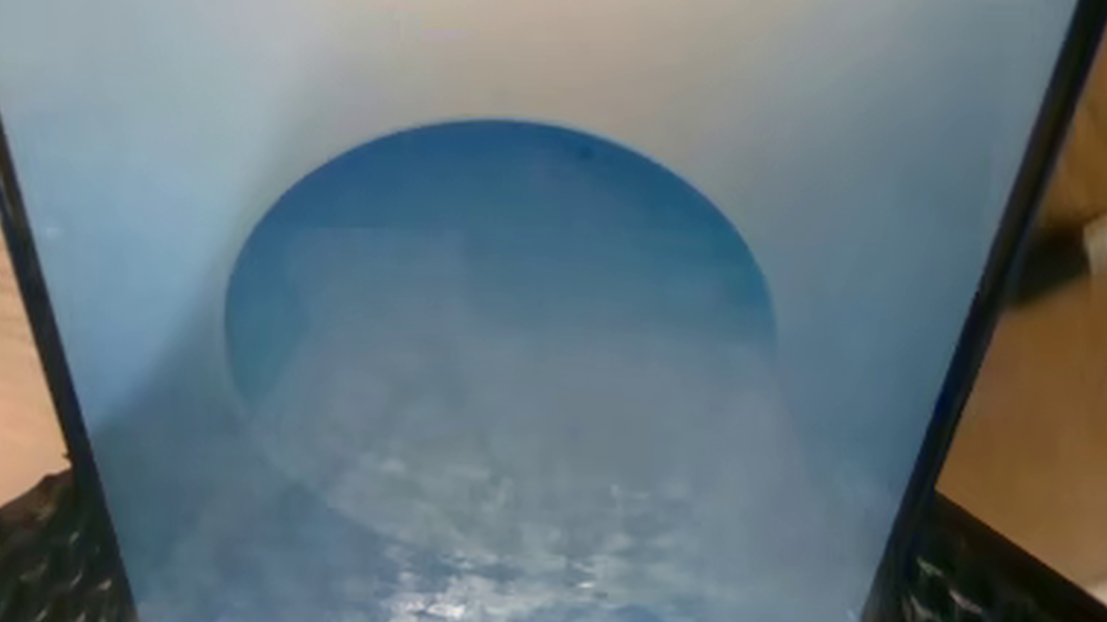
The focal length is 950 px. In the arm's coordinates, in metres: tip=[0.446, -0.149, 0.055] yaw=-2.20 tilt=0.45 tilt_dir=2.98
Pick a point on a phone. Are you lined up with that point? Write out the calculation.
Phone: at (524, 1)
Where the gripper would land: (507, 532)
Offset right in the image ~ 0.003 m
Offset up in the image ~ 0.057 m
Image right, in the arm's axes = (cos(yaw), sin(yaw)) = (cos(-2.20), sin(-2.20)) = (-0.589, -0.808)
Image up, in the arm's axes = (-sin(yaw), cos(yaw)) = (0.808, -0.589)
Move = offset right * image right + offset up * image up = 0.003 * (-0.589, -0.808) + 0.057 * (0.808, -0.589) = (0.044, -0.036) m
Target = tip + move = (0.446, -0.149) + (0.044, -0.036) = (0.490, -0.185) m
Length of the move = sqrt(0.044**2 + (-0.036)**2) = 0.057 m
Lined up (within 0.02 m)? 0.057 >= 0.02, so no
